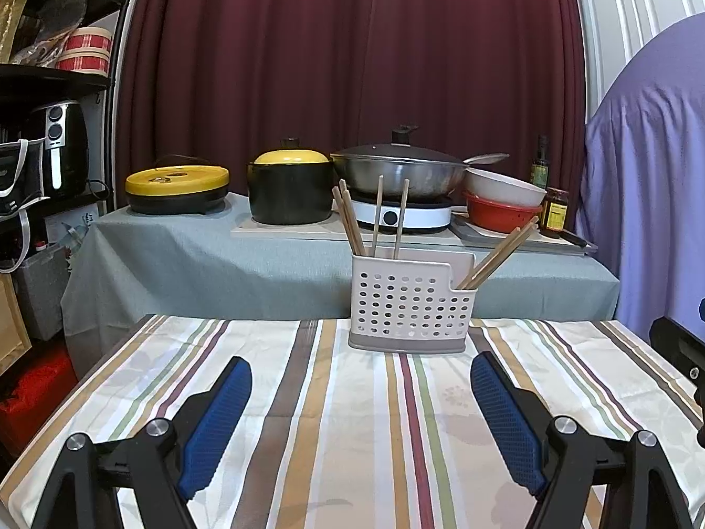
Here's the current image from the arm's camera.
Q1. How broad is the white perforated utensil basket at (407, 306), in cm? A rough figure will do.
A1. 18 centimetres

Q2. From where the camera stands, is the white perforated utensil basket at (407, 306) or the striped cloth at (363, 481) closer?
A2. the striped cloth

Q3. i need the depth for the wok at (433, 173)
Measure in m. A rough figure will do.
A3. 0.62 metres

